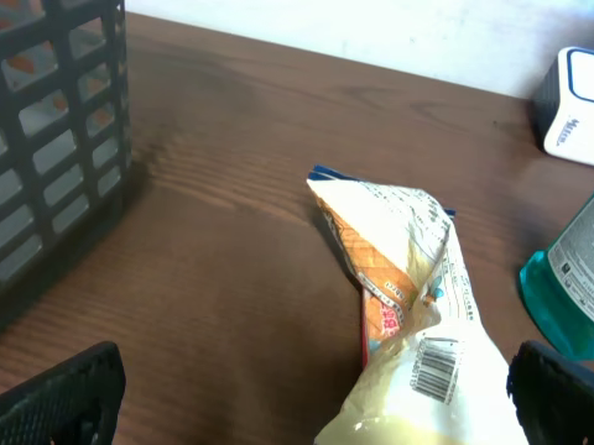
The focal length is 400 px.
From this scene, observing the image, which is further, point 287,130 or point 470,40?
point 470,40

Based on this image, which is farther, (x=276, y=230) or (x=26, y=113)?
(x=276, y=230)

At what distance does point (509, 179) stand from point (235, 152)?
0.277 m

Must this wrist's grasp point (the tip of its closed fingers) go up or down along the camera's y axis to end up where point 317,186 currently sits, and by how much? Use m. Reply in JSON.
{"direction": "up", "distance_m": 0.058}

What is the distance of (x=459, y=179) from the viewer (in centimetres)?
39.2

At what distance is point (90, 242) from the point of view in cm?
27.9

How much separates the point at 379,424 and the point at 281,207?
211mm

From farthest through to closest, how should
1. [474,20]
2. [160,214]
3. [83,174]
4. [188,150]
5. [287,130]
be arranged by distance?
[474,20] > [287,130] > [188,150] > [160,214] > [83,174]

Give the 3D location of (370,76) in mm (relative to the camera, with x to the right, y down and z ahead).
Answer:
(98, -194, 528)

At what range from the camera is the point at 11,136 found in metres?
0.176

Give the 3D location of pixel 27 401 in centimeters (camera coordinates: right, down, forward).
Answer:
(-4.6, 3.1, 7.0)

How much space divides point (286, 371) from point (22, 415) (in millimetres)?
181

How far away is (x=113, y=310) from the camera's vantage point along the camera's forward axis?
0.821 feet

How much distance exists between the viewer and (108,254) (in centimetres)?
27.9

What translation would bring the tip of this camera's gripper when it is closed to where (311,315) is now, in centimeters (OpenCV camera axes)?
(0.7, 2.7, 16.9)

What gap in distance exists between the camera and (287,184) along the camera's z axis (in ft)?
1.157

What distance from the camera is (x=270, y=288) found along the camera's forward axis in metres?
0.275

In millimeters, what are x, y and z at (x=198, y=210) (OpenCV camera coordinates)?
(-77, -9, 318)

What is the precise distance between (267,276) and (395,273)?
9.2 cm

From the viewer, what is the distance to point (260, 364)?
0.237 m

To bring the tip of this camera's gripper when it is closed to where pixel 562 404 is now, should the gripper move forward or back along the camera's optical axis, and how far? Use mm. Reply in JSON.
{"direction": "back", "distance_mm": 25}

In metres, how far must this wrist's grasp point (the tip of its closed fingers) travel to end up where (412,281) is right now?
0.139

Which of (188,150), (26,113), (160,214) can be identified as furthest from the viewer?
(188,150)

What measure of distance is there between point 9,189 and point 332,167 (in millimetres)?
256

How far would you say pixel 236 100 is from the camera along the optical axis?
0.439 metres

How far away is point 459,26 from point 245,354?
0.485 metres

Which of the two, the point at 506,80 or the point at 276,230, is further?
the point at 506,80
